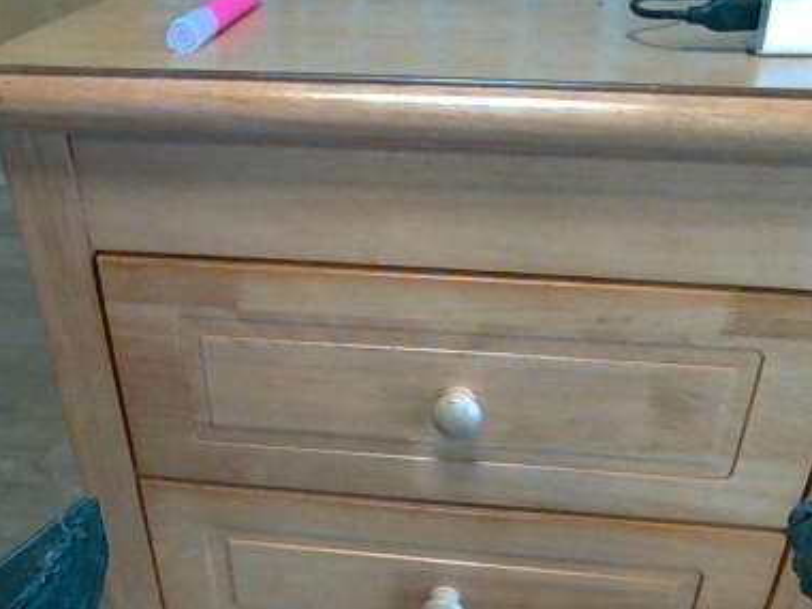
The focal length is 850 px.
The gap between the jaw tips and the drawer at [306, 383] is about 14.0 in.
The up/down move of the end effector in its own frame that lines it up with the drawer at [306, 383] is 7.2 in down.
